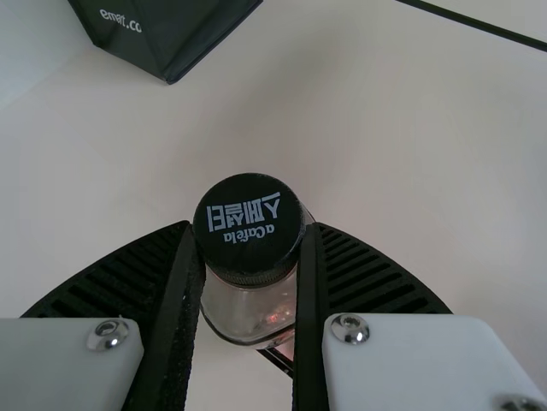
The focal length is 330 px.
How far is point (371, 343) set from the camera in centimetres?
6.5

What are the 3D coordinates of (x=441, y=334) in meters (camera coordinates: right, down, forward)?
(0.034, 0.027, 0.067)

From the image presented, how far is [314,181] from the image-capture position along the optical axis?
321 millimetres

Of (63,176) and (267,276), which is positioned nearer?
(267,276)

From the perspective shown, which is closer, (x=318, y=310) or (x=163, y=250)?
(x=318, y=310)

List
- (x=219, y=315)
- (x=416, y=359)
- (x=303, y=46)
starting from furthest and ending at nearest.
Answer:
(x=303, y=46) → (x=219, y=315) → (x=416, y=359)

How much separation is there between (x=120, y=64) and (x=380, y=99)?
1.016 ft

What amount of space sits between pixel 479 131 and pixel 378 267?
0.32 metres

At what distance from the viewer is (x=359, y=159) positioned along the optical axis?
33.2cm

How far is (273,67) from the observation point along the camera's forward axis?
392mm

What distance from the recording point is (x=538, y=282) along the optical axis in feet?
0.90

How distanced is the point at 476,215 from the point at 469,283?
6.6cm

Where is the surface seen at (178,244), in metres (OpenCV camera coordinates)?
(-0.031, 0.015, 0.110)

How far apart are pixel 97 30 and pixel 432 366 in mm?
467

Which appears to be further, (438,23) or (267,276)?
(438,23)

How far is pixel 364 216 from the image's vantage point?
304 mm

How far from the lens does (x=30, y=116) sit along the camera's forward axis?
36.8 centimetres

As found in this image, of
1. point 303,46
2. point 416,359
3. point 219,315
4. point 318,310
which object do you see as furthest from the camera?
point 303,46

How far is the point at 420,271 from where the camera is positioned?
0.28 m

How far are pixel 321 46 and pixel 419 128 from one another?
15.7 centimetres

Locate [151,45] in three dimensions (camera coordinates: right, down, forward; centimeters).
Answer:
(-12.9, -16.3, 35.0)

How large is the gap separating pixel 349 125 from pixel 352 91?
0.160ft

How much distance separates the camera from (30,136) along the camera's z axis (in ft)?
1.17
